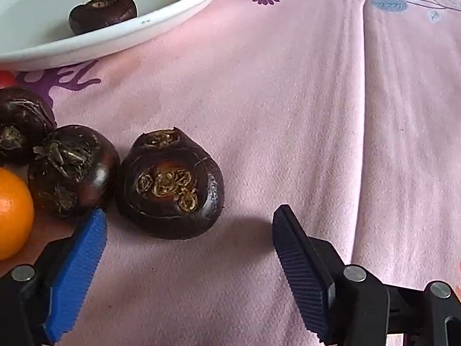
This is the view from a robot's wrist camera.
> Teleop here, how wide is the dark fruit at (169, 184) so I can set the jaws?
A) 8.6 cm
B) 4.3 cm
B
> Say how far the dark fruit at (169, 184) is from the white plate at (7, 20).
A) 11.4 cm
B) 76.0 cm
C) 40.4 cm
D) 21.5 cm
D
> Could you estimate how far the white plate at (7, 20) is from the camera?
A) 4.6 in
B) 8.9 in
B
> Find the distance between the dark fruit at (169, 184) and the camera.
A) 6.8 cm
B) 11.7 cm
B
